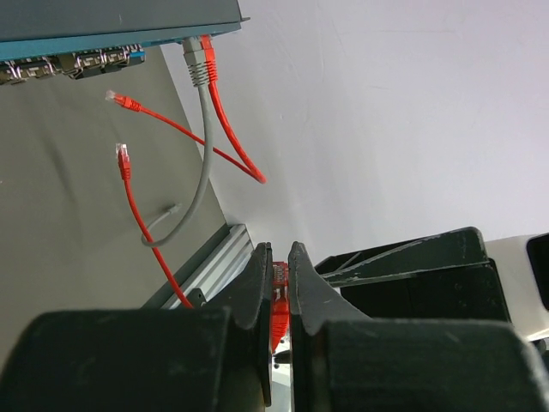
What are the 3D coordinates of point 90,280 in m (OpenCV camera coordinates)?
(-0.247, 0.097, 0.436)

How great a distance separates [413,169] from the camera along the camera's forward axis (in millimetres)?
609

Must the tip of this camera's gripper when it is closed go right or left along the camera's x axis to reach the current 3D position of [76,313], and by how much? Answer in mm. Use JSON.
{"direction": "left", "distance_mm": 22}

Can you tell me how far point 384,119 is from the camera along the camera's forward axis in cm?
58.7

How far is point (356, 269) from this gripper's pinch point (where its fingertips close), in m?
0.067

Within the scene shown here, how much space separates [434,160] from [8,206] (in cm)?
61.9

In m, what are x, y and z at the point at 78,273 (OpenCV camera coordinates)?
(-0.254, 0.085, 0.421)

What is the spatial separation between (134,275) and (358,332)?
527 mm

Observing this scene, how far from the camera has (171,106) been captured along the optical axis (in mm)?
613

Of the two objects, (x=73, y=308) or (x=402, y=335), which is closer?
(x=402, y=335)

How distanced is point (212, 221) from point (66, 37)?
0.585 meters

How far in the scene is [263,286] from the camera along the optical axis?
93 millimetres

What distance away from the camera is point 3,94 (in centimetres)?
36.5

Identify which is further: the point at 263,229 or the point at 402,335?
the point at 263,229

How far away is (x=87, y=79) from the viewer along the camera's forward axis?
1.513 feet

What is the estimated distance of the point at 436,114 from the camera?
0.557 m

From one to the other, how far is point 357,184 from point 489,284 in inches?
18.72

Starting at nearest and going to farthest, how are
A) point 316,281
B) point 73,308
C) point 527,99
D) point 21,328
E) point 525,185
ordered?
point 316,281
point 21,328
point 73,308
point 527,99
point 525,185

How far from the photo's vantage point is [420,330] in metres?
0.033

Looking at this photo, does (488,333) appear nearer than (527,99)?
Yes

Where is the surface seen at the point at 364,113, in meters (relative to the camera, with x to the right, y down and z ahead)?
(0.151, -0.165, 0.593)

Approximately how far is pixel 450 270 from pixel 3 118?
0.456 metres

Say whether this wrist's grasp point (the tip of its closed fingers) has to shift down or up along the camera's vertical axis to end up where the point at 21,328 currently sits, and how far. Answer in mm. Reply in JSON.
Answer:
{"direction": "down", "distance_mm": 112}

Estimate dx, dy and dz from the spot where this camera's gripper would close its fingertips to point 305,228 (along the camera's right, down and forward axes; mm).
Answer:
(58, 30, 589)

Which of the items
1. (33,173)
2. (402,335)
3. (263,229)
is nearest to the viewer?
(402,335)

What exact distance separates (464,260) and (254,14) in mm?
551

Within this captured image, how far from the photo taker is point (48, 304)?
1.265ft
